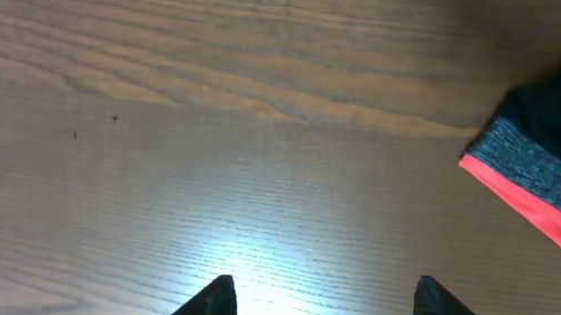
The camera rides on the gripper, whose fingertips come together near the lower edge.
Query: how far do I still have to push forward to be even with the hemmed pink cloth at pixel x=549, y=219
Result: 16.5cm.
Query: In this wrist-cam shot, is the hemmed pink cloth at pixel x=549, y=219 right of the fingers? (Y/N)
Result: Y.
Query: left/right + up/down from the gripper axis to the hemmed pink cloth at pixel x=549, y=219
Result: Right 17.0cm; down 7.7cm.
